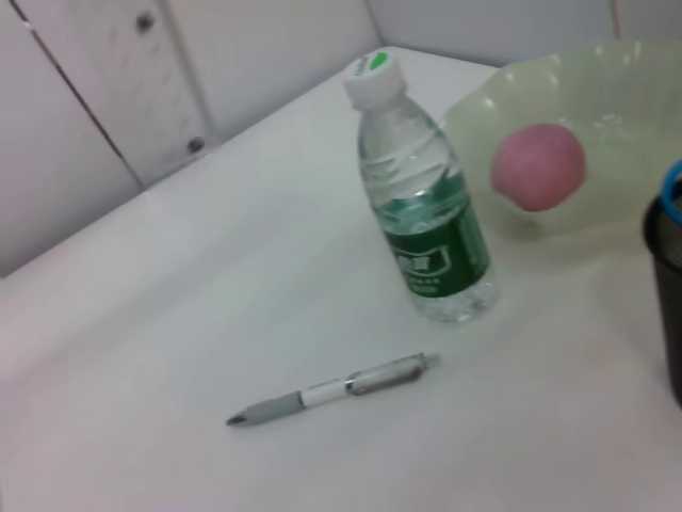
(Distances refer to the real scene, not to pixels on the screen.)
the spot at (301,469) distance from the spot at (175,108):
55.3 cm.
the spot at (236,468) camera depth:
40.5 cm.
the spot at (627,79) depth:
52.0 cm.
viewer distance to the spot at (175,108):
80.3 cm.
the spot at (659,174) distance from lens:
46.9 cm.
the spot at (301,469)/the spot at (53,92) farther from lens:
The spot at (53,92).
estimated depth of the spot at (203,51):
79.2 cm.
